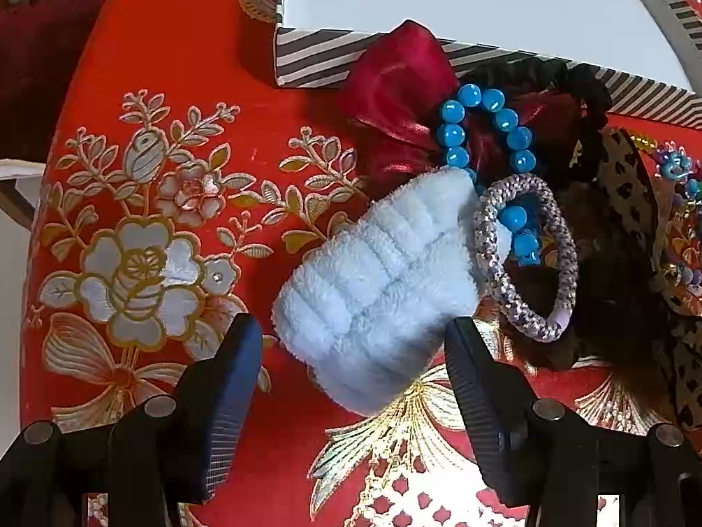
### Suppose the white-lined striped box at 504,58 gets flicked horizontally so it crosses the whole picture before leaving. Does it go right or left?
left

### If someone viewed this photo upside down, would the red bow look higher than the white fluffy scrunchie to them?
no

